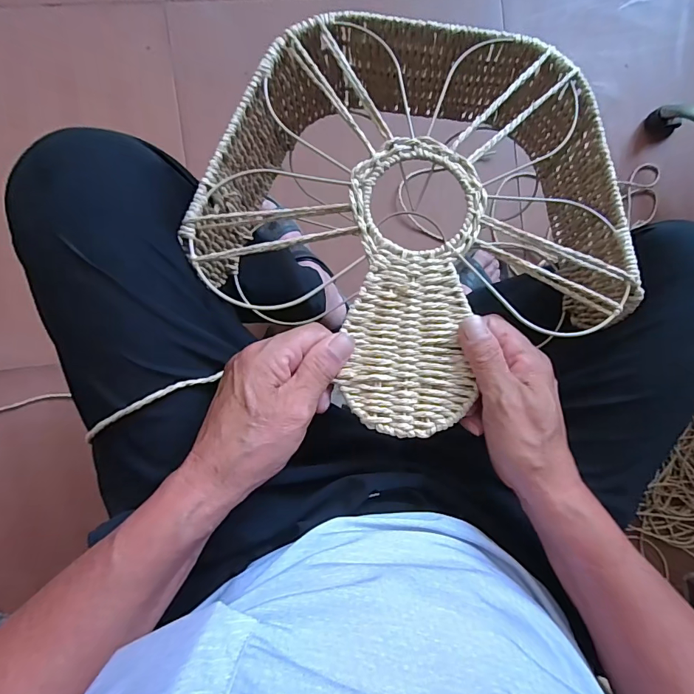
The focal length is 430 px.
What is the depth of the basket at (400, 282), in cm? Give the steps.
Edge pixels: (179, 226), (628, 224)
Actual size: about 40.3 cm
Size in the image = sqrt((628 - 179)^2 + (226 - 224)^2) = 449 px
Distance = focal length * actual size / size in the image = 430 * 40.3 / 449 = 38.6 cm
